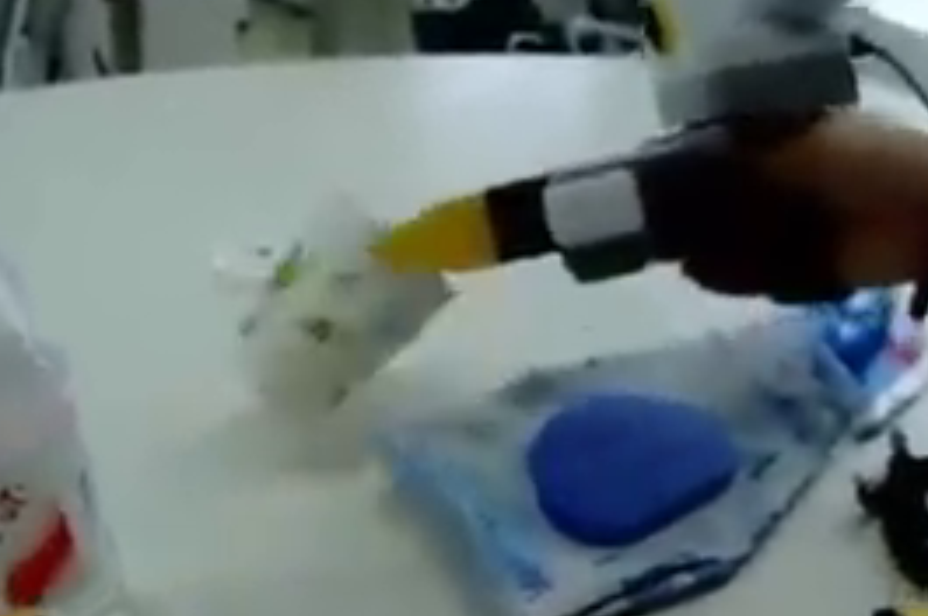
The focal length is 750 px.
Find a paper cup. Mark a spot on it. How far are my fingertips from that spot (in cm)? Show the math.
Where the fingertips would meet: pixel (421, 596), depth ≈ 12.4 cm
Paper cup: pixel (337, 313), depth ≈ 28.3 cm
Forward = object depth - fingertip depth = 28.3 - 12.4 = 15.9 cm
Right of the fingertips ≈ -3.5 cm
Down from the fingertips ≈ -4.9 cm
Straight-line distance = √(forward² + right² + down²) = √(15.9² + (-3.5)² + (-4.9)²) = 17.0 cm
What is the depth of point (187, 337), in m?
0.38
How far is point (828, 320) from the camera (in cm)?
40.4
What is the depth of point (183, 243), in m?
0.48
